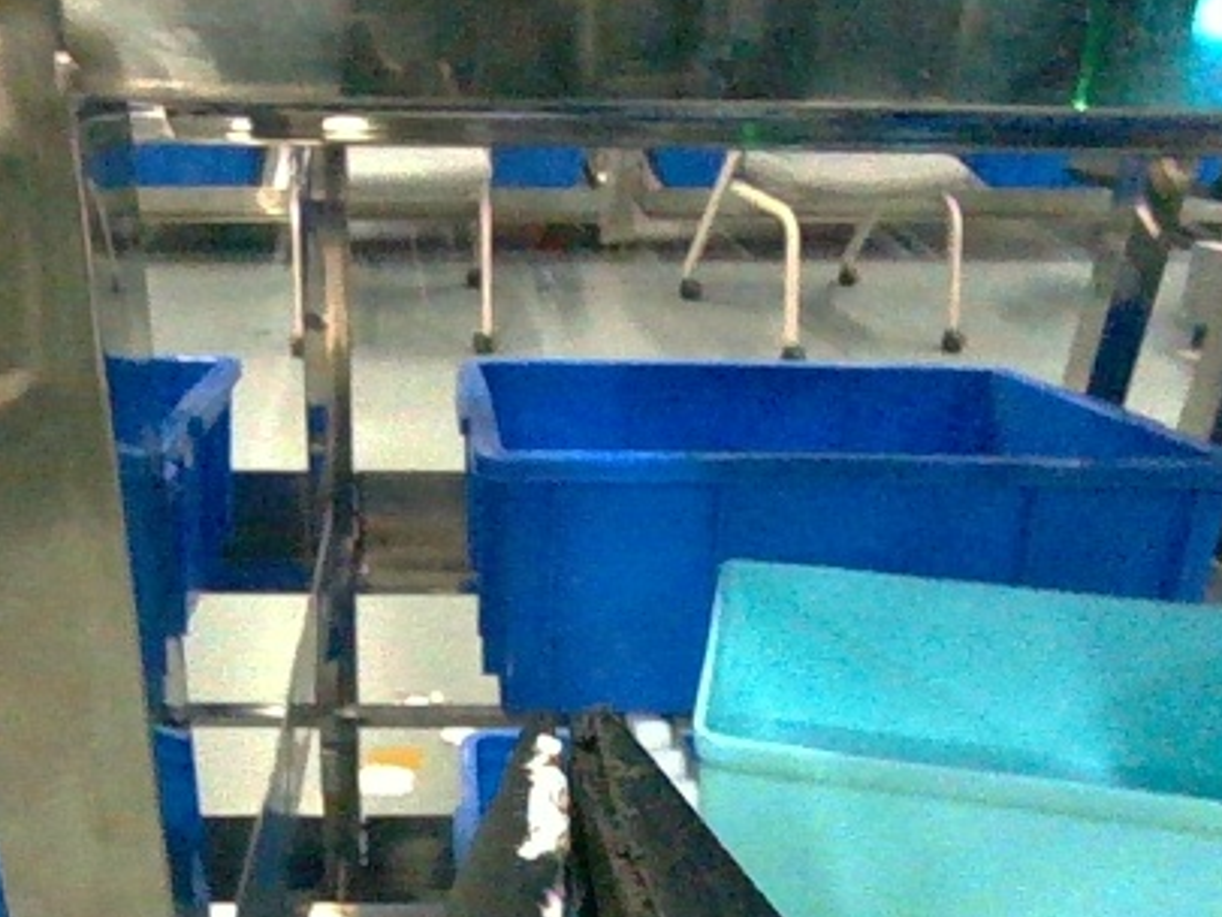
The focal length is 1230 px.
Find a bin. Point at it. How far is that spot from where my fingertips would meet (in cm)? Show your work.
Where the fingertips would meet: pixel (563, 755), depth: about 10.0 cm
Bin: pixel (592, 628), depth: about 76.0 cm
Ahead = object depth - fingertip depth = 76.0 - 10.0 = 66.0 cm
Right of the fingertips: about 7.6 cm
Down from the fingertips: about 7.1 cm
Total distance = sqrt(ahead^2 + right^2 + down^2) = sqrt(66.0^2 + 7.6^2 + 7.1^2) = 66.8 cm
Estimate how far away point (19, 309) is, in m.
0.201
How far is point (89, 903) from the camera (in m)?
0.259
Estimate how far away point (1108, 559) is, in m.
0.767
